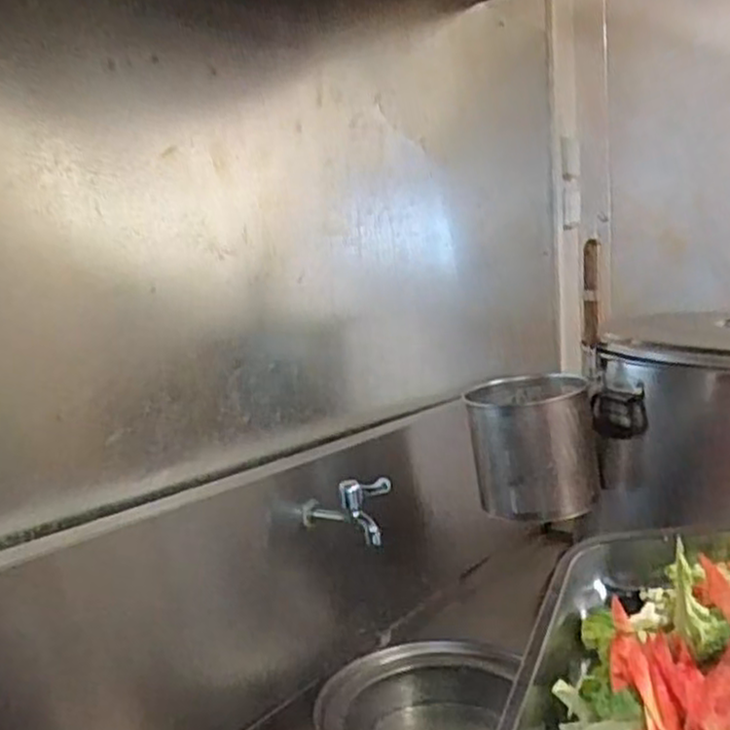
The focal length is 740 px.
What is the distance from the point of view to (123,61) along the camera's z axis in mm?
1012

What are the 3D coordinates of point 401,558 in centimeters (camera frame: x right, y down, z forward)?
(6.4, 33.7, 129.0)

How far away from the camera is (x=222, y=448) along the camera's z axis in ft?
3.321

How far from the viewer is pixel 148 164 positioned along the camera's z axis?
3.062 ft

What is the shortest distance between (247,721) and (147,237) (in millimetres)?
639

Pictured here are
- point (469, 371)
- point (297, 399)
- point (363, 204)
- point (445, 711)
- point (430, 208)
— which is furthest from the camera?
point (469, 371)

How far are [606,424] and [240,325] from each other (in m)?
0.539

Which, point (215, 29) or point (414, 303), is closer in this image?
point (215, 29)

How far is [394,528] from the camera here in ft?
4.202

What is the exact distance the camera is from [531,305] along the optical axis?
187.0cm

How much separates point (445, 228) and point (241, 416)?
651 millimetres

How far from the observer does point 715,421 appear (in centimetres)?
101.0

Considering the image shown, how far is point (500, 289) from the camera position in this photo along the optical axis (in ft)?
5.847

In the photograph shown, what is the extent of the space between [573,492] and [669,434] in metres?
0.160

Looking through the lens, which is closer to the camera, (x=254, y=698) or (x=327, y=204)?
(x=254, y=698)

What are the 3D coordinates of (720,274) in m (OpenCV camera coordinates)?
(0.886, -0.224, 1.839)

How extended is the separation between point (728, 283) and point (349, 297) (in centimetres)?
103.1

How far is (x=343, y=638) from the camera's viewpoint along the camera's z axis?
1.107 metres

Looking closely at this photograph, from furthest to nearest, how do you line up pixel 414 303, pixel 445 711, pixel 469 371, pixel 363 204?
pixel 469 371
pixel 414 303
pixel 363 204
pixel 445 711

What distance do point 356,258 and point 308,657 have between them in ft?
2.232

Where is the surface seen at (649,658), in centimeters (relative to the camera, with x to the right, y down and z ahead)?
(17.7, 18.2, 45.8)

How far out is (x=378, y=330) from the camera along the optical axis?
1.582 meters

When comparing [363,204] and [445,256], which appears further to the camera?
[445,256]
